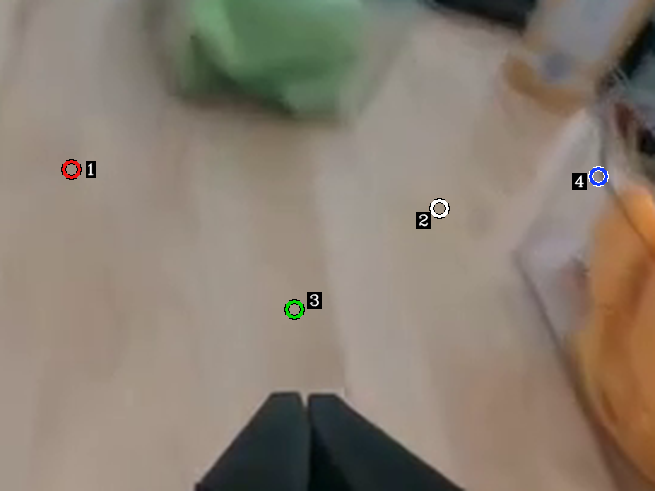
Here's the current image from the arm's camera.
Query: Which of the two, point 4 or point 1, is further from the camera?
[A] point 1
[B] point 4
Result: B
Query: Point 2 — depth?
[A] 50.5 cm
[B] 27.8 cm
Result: A
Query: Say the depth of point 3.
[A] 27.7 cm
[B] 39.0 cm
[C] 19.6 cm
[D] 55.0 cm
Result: B
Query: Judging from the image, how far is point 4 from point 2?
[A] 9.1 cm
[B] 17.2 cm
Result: B
